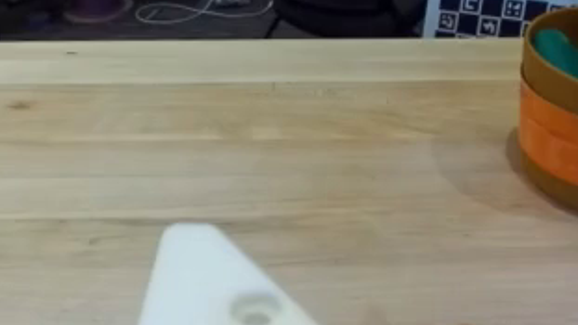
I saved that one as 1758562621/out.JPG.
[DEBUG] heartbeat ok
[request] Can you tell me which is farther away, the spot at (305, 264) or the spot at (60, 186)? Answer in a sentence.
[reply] From the camera's viewpoint, the farther of the spot at (305, 264) and the spot at (60, 186) is the spot at (60, 186).
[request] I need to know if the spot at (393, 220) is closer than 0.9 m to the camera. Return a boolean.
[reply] True
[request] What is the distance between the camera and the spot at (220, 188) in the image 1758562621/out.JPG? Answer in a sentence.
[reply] The spot at (220, 188) in the image 1758562621/out.JPG lies at roughly 0.479 m from the camera.
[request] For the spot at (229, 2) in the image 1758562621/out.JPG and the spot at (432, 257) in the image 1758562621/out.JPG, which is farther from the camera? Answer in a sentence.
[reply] Of the spot at (229, 2) in the image 1758562621/out.JPG and the spot at (432, 257) in the image 1758562621/out.JPG, the camera is farther from the spot at (229, 2) in the image 1758562621/out.JPG.
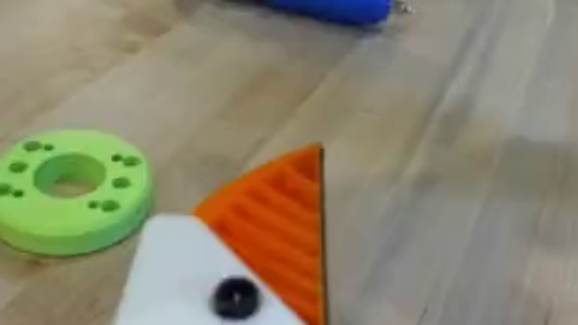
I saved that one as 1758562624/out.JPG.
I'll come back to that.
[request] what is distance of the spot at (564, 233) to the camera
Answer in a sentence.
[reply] The distance between the lens and the spot at (564, 233) is 0.424 m.
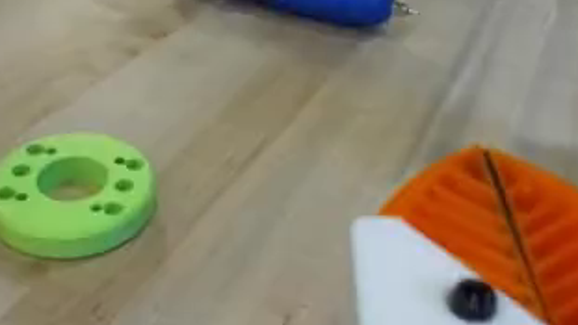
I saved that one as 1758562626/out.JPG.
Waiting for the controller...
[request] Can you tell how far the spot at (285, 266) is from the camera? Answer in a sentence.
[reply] Relative to the camera, the spot at (285, 266) sits at a depth of 0.376 m.
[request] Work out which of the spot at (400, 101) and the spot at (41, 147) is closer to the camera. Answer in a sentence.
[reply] Of the spot at (400, 101) and the spot at (41, 147), the shallower in depth is the spot at (41, 147).
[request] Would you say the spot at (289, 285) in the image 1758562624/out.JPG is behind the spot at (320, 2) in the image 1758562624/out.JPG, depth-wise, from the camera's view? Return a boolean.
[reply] False
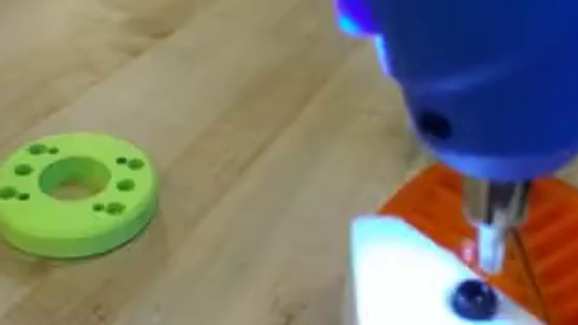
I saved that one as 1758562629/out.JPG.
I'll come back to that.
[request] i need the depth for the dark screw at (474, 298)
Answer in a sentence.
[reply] The camera is separated from the dark screw at (474, 298) by 0.111 m.
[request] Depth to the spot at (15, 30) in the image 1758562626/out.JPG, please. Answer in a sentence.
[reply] The estimated depth of the spot at (15, 30) in the image 1758562626/out.JPG from the camera is 0.540 m.
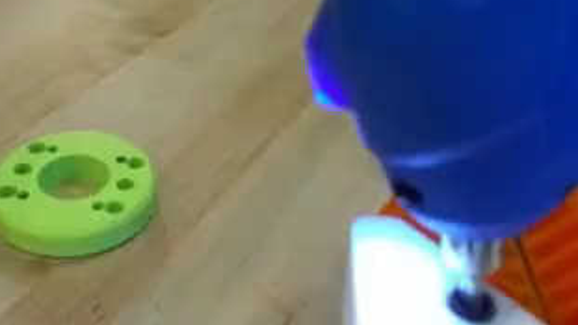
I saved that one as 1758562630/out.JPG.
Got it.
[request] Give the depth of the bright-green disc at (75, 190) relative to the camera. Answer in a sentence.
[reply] In this image, the depth of the bright-green disc at (75, 190) is roughly 0.399 m.
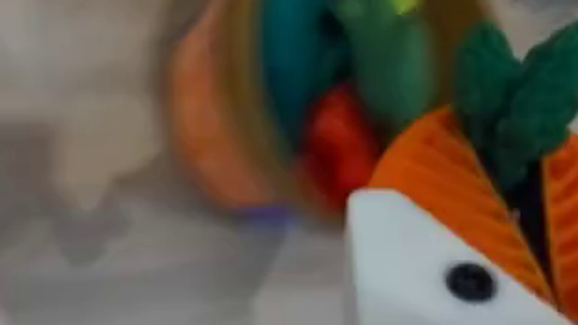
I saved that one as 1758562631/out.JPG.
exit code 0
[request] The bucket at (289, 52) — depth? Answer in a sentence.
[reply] The distance from the camera to the bucket at (289, 52) is 0.268 m.
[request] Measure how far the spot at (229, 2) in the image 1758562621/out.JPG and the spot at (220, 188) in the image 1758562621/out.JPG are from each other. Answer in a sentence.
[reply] The distance separating the spot at (229, 2) in the image 1758562621/out.JPG and the spot at (220, 188) in the image 1758562621/out.JPG is roughly 2.643 m.
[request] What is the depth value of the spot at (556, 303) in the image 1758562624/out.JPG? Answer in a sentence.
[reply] The picture puts the spot at (556, 303) in the image 1758562624/out.JPG at a depth of 0.377 m.
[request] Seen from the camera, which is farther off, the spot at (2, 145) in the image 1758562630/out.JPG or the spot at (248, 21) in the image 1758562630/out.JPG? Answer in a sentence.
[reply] For the spot at (2, 145) in the image 1758562630/out.JPG versus the spot at (248, 21) in the image 1758562630/out.JPG, the deeper object is the spot at (248, 21) in the image 1758562630/out.JPG.
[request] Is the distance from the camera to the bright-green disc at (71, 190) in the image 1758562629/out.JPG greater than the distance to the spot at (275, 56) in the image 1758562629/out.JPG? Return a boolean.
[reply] False
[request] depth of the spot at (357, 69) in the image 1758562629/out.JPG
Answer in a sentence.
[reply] The camera sees the spot at (357, 69) in the image 1758562629/out.JPG at a depth of 0.548 m.
